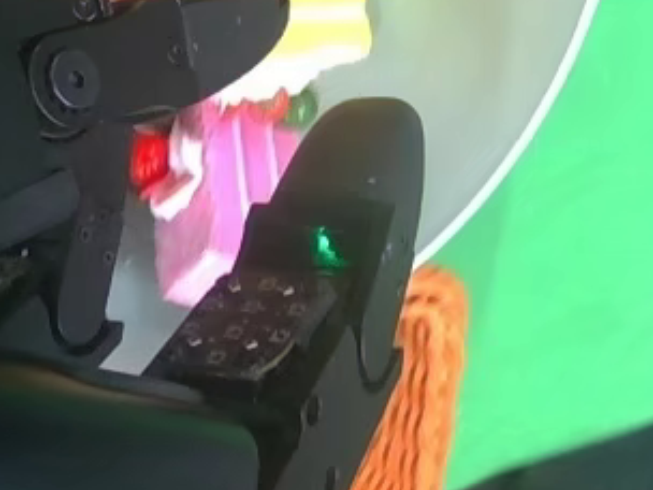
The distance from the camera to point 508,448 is 532 millimetres.
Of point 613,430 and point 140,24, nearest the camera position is point 140,24.
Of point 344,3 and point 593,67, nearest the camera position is point 344,3.
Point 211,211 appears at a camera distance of 196 millimetres.
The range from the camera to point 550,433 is 548 millimetres.
